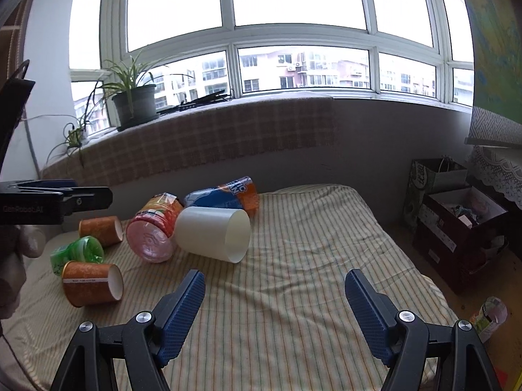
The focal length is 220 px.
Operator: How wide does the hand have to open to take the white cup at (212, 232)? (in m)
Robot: 0.066
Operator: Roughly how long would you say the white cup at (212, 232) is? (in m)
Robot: 0.110
